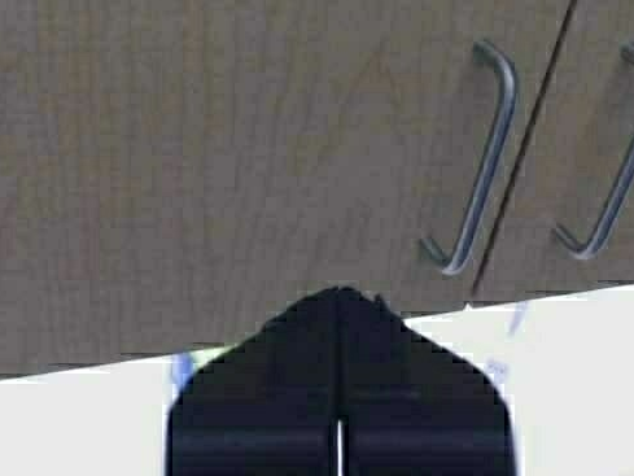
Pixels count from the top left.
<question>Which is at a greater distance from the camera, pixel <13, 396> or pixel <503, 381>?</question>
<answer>Pixel <503, 381> sits farther back.</answer>
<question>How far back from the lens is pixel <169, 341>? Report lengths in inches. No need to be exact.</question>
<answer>Approximately 16 in.</answer>
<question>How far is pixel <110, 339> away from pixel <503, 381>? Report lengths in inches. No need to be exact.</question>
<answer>It's about 21 in.</answer>
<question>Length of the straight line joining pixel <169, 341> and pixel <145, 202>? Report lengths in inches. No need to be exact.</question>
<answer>Just about 3 in.</answer>
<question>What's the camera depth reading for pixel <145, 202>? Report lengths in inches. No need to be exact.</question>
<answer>The depth is 14 in.</answer>
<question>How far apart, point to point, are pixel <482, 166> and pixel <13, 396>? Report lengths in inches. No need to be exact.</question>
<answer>The distance is about 19 in.</answer>
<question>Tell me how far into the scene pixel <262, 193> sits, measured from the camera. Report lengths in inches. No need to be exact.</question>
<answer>Close to 15 in.</answer>
